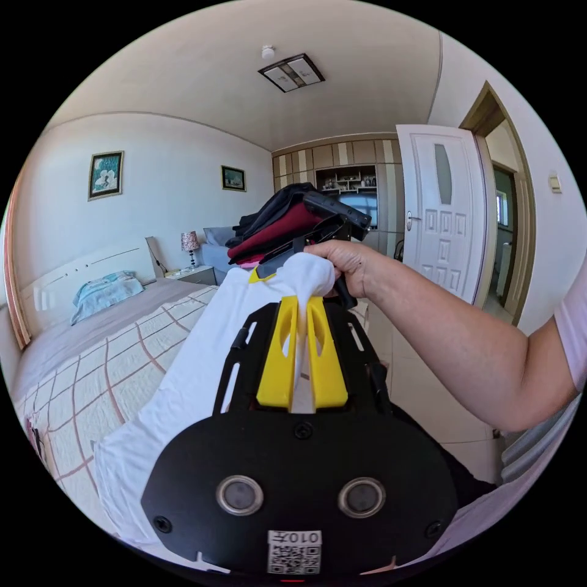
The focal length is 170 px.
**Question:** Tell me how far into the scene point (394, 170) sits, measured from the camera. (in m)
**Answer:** 2.531 metres

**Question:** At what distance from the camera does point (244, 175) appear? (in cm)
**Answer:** 298.4 centimetres

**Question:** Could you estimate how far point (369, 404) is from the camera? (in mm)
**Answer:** 57 millimetres

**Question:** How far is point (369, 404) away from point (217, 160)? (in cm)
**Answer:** 376.0 centimetres

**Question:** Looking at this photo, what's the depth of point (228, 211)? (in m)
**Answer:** 2.862 metres

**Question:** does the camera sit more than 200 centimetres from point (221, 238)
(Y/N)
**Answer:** Y

